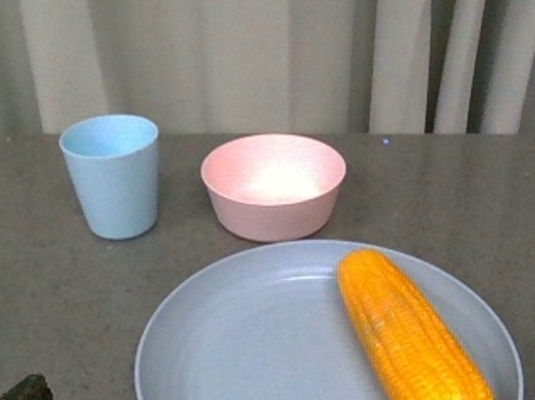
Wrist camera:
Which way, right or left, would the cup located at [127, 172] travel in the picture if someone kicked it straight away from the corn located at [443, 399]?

Left.

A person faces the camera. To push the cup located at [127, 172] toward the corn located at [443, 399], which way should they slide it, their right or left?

Left.

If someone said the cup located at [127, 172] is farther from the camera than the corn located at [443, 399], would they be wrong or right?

Right.

